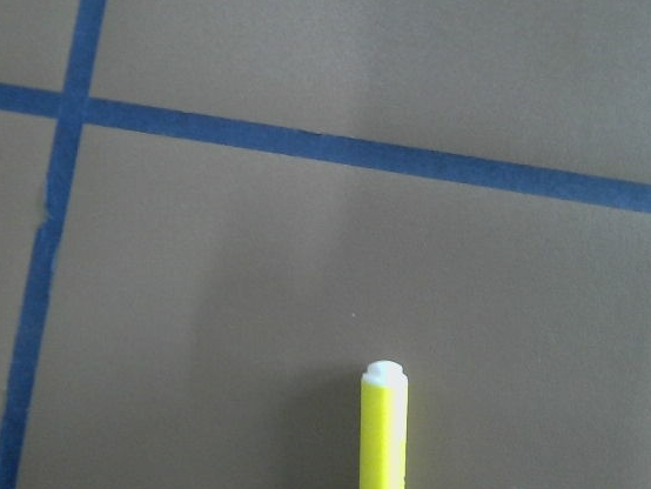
- Compute the depth of the spot at 331,473 in camera coordinates.
- Looks like 0.199 meters.
- At what distance from the camera does the spot at 370,282 appear?
- Around 0.200 meters.
- How far off is the spot at 294,234 from whoever took this picture?
- Around 0.201 meters.
- Where along the depth axis is the spot at 163,357, counting from the camera?
- Roughly 0.201 meters.
- Is the camera more than 0.08 meters away from the spot at 592,206?
- yes
- I need the actual distance from the spot at 539,193 to the spot at 370,282, not the on-screen one.
- The distance is about 0.070 meters.
- Quick one: depth of the spot at 539,193?
- 0.199 meters from the camera.
